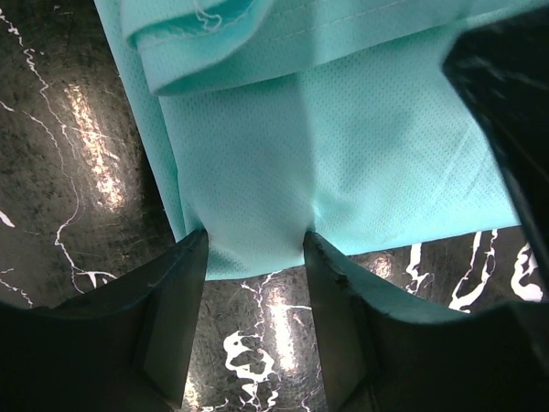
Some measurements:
Check whether the cloth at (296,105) sits less than 3 inches away from the jaw tips. (yes/no)
yes
